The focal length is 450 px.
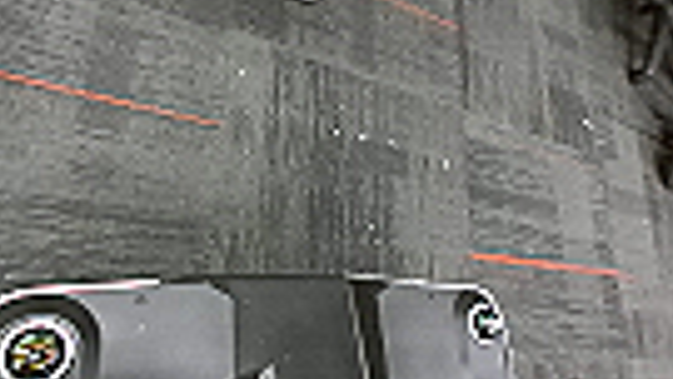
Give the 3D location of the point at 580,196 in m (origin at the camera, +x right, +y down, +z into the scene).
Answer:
(0.740, 0.023, 1.366)

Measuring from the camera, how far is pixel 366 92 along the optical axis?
1.018 metres

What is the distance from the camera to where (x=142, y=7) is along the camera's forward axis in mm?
782

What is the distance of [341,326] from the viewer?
0.578 metres

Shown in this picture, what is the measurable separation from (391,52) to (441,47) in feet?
0.593

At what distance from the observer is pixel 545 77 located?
4.678ft

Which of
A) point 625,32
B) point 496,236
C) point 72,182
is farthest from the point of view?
point 625,32

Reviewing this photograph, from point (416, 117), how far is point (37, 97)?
30.06 inches

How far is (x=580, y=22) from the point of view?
1637 mm

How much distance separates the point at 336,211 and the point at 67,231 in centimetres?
46.9

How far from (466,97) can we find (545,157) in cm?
33.4

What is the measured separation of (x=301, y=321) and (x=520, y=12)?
1.308 metres

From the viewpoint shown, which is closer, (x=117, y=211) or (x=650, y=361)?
(x=117, y=211)

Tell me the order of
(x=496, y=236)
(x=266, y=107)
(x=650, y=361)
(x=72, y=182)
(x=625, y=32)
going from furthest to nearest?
(x=625, y=32)
(x=650, y=361)
(x=496, y=236)
(x=266, y=107)
(x=72, y=182)

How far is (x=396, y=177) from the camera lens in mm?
1003

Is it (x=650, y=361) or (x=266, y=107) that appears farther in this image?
(x=650, y=361)

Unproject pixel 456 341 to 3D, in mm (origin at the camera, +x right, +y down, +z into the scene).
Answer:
(167, 212, 620)

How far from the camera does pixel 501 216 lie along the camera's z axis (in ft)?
3.773

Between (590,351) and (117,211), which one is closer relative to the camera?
(117,211)

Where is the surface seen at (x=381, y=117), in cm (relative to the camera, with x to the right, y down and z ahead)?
(10.1, -16.4, 102.2)

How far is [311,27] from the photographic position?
3.208 feet

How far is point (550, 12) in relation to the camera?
1.543m

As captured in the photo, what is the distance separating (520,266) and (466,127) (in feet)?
1.258
